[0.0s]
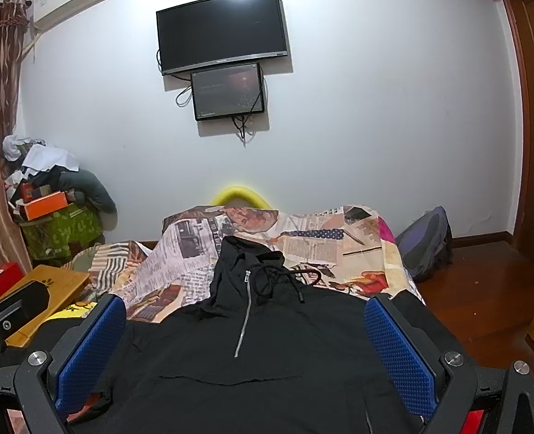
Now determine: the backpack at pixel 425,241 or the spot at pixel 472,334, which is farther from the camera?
The backpack at pixel 425,241 is more distant.

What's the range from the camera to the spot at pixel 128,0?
4.2 feet from the camera.

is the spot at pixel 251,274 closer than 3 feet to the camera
yes

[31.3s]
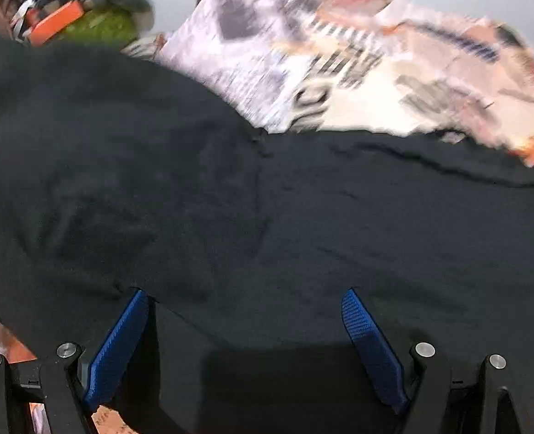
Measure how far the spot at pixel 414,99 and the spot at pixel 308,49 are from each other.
Just about 0.7 feet.

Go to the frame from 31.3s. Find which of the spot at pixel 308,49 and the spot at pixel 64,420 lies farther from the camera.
That would be the spot at pixel 308,49.

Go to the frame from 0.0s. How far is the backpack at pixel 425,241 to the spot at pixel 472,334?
Somewhere around 1.9 feet.

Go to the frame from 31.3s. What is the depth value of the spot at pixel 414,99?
The depth is 0.8 feet.

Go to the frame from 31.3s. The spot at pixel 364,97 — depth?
0.8 feet, roughly.

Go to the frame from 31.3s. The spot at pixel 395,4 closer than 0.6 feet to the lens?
no

